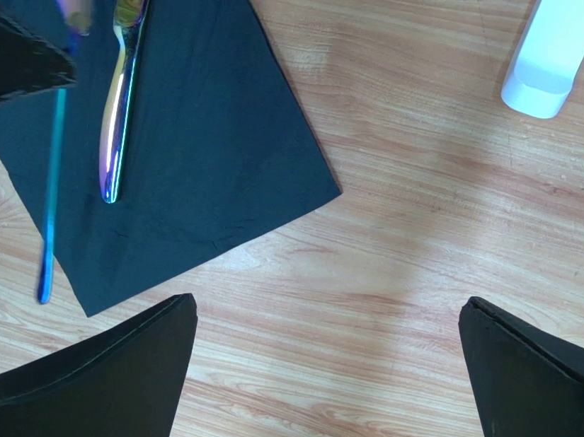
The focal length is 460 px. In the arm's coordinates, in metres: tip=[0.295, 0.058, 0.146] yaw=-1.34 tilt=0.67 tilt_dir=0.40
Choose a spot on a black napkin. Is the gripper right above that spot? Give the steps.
Black napkin: at (227, 175)
Going straight down, the gripper lands at: (357, 232)
Gap right in the image ≈ -0.079 m
Gap up in the image ≈ 0.034 m
Image right, in the arm's axes = (cos(yaw), sin(yaw)) = (cos(-1.34), sin(-1.34)) = (0.229, -0.973)
Image up, in the arm's axes = (-sin(yaw), cos(yaw)) = (0.973, 0.229)
Move = gap right × image right + gap up × image up = -0.079 × (0.229, -0.973) + 0.034 × (0.973, 0.229) = (0.015, 0.085) m
Goal = tip + move = (0.295, 0.058) + (0.015, 0.085) = (0.310, 0.143) m
Length of the move = √(0.015² + 0.085²) = 0.086 m
Lined up (within 0.02 m)? 0.086 ≥ 0.02, so no
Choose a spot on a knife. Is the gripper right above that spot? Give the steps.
Knife: at (120, 107)
Going straight down, the gripper lands at: (357, 232)
Gap right in the image ≈ -0.144 m
Gap up in the image ≈ 0.076 m
Image right, in the arm's axes = (cos(yaw), sin(yaw)) = (cos(-1.34), sin(-1.34)) = (0.229, -0.973)
Image up, in the arm's axes = (-sin(yaw), cos(yaw)) = (0.973, 0.229)
Move = gap right × image right + gap up × image up = -0.144 × (0.229, -0.973) + 0.076 × (0.973, 0.229) = (0.041, 0.158) m
Goal = tip + move = (0.295, 0.058) + (0.041, 0.158) = (0.336, 0.216) m
Length of the move = √(0.041² + 0.158²) = 0.163 m
Lined up (within 0.02 m)? 0.163 ≥ 0.02, so no
